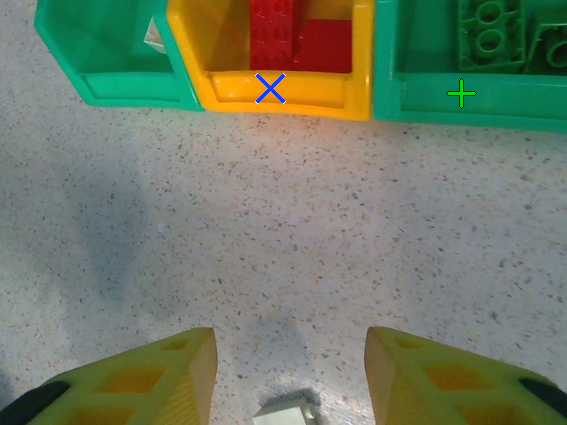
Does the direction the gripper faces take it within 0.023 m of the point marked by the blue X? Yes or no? No.
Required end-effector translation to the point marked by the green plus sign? You'd move 0.090 m right, 0.050 m up and 0.121 m forward.
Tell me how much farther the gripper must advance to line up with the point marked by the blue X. Still 0.164 m.
